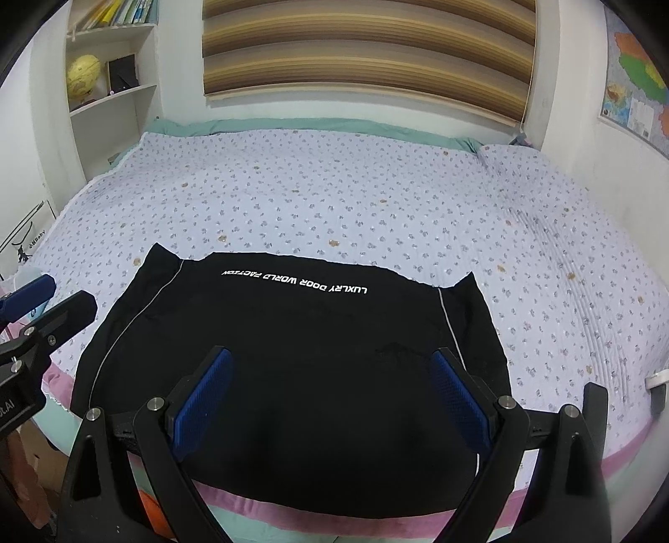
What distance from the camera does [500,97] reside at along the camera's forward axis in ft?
2.35

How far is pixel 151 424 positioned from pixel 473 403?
106 millimetres

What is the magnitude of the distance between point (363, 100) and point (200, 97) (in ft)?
2.53

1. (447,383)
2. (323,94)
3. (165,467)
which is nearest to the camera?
(165,467)

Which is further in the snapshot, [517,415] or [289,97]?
[289,97]

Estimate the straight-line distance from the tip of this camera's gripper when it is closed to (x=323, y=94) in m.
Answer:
1.12

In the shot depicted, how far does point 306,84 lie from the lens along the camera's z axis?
0.83 m

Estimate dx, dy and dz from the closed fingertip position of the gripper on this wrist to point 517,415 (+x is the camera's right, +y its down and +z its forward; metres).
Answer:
(0.061, 0.008, -0.070)

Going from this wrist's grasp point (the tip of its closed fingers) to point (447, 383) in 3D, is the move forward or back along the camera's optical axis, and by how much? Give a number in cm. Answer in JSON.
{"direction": "back", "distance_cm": 3.7}

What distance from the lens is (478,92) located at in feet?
2.41

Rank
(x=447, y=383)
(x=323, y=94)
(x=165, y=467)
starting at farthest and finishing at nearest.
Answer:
(x=323, y=94), (x=447, y=383), (x=165, y=467)

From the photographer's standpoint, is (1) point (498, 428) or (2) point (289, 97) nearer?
(1) point (498, 428)

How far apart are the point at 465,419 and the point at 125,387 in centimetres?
34.5

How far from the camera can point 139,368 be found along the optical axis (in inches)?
9.58

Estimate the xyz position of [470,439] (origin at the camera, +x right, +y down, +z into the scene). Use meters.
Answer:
(0.049, 0.055, 0.067)

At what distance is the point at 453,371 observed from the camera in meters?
0.09

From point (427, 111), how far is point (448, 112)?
3.89 inches

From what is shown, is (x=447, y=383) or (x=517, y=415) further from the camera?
(x=447, y=383)

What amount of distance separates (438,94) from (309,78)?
542 mm

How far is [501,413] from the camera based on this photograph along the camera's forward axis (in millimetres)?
63

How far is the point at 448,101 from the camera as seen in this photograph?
0.79m

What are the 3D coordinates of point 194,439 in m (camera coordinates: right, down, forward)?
(-0.045, 0.052, 0.065)

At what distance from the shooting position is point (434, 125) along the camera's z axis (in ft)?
2.94

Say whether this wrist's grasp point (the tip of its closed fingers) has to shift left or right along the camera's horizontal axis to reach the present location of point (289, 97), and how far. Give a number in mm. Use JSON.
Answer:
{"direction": "left", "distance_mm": 174}

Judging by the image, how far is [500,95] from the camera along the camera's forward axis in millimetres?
709

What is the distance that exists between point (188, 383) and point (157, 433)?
1.12 inches

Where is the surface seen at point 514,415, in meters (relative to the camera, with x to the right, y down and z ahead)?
(0.061, 0.044, 0.060)
